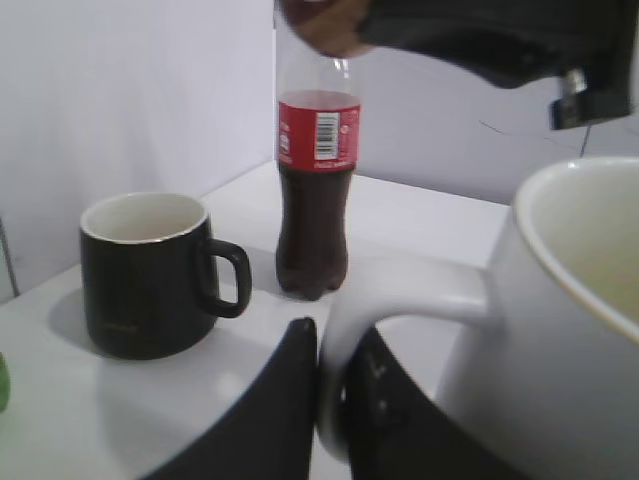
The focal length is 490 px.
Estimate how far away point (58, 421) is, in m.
0.281
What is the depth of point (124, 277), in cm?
30.3
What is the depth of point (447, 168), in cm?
66.0
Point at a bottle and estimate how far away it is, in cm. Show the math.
Location: (318, 99)
Opposite edges: (278, 170), (352, 171)
Size in the image = √((352 - 278)² + (171 - 170)²) = 74 px
Real size ≈ 5.5 cm
Depth = focal length × real size / size in the image = 490 × 5.5 / 74 = 36.4 cm
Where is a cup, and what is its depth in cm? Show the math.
Location: (150, 249)
Opposite edges: (83, 281), (248, 267)
Size in the image = √((248 - 83)² + (281 - 267)²) = 166 px
Real size ≈ 10.5 cm
Depth = focal length × real size / size in the image = 490 × 10.5 / 166 = 31.0 cm
